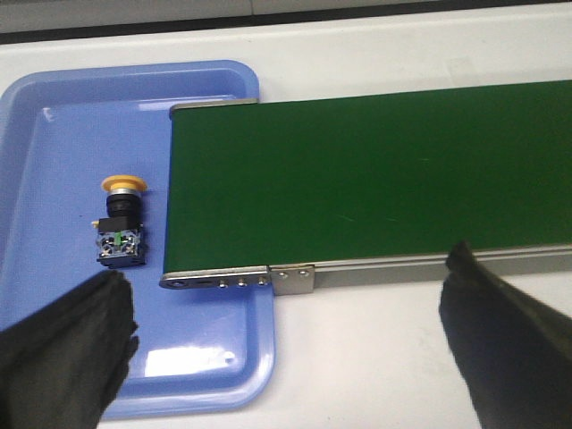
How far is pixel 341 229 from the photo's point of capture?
32.7 centimetres

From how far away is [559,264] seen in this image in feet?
1.19

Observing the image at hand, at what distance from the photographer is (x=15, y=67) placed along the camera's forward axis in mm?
498

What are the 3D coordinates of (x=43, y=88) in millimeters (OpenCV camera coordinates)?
(-249, -108, 451)

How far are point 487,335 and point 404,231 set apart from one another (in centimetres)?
24.5

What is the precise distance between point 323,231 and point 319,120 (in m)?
0.10

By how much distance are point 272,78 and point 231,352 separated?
0.29 meters

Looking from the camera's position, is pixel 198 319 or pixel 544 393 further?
pixel 198 319

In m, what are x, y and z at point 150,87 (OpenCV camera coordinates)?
(-0.142, -0.112, 0.458)

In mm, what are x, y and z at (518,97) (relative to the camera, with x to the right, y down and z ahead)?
(198, -82, 377)

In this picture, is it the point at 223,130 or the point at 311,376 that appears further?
the point at 223,130

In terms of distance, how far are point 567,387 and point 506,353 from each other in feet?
0.04

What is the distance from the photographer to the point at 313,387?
1.106 ft

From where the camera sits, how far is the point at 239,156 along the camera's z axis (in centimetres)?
35.9

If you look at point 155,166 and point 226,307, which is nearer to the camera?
point 226,307

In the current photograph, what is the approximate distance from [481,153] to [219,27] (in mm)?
337

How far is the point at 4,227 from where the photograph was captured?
0.40m

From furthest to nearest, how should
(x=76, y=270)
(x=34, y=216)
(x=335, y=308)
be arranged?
1. (x=34, y=216)
2. (x=76, y=270)
3. (x=335, y=308)

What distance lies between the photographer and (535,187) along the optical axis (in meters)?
0.34

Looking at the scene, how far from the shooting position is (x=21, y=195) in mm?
422

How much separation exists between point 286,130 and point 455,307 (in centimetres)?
28.8

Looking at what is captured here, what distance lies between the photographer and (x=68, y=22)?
50.5 centimetres

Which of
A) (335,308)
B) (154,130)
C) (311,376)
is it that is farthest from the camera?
(154,130)
